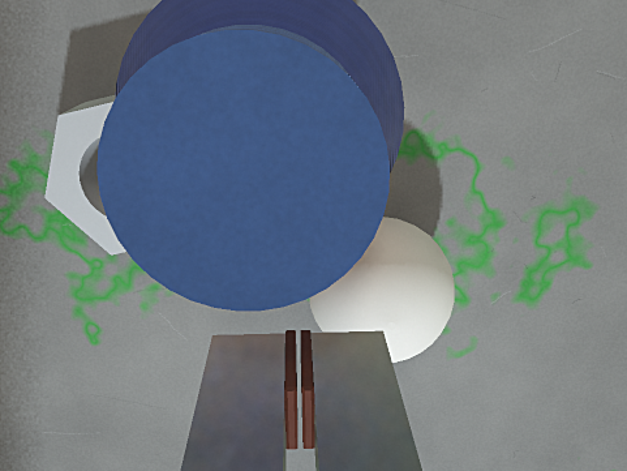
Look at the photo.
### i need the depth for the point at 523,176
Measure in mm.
177mm.

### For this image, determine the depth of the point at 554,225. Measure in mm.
183mm.

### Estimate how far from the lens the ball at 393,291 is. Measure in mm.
146mm.

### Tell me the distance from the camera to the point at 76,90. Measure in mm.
163mm.

